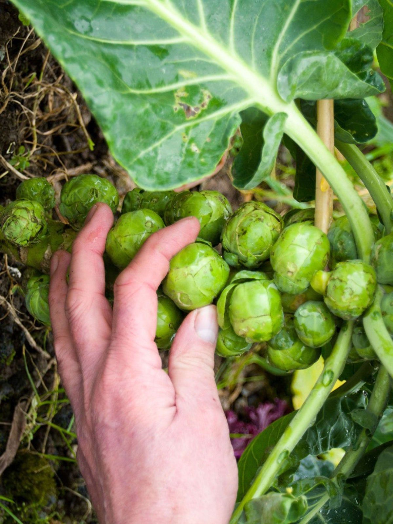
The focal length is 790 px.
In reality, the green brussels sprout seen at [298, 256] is 0.035m wide.
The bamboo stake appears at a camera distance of 0.547m.
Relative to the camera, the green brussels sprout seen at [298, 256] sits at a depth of 0.508m.
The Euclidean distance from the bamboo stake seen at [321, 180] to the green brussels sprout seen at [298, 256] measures 0.069m.
